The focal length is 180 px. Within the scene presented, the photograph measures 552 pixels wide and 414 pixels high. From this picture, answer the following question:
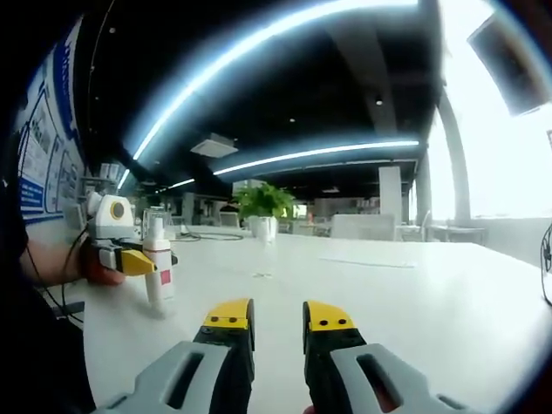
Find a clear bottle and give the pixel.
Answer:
(263, 259)

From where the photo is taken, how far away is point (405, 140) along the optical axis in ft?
10.405

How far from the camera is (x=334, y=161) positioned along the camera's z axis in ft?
15.456

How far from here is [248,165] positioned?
4958mm

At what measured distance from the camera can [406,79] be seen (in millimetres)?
1656

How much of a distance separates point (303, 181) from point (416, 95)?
3980 millimetres

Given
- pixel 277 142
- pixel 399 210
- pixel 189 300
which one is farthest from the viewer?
pixel 399 210

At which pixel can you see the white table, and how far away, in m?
[390,295], 0.230 m

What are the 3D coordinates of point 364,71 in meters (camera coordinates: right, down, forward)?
(1.131, -1.814, 1.763)

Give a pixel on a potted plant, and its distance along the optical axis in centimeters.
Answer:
[262, 207], 98.4 centimeters

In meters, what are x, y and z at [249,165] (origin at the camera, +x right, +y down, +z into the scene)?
(-0.716, -1.142, 4.945)

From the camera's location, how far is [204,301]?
0.222 metres

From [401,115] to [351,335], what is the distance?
368.8 cm

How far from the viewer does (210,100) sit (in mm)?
2564

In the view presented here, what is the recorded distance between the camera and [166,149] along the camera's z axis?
395.7 cm

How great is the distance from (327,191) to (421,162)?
2962 millimetres

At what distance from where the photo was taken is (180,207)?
5298 millimetres

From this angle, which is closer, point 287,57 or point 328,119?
point 287,57

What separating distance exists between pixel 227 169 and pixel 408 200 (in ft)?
18.490

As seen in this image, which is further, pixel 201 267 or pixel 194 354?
pixel 201 267
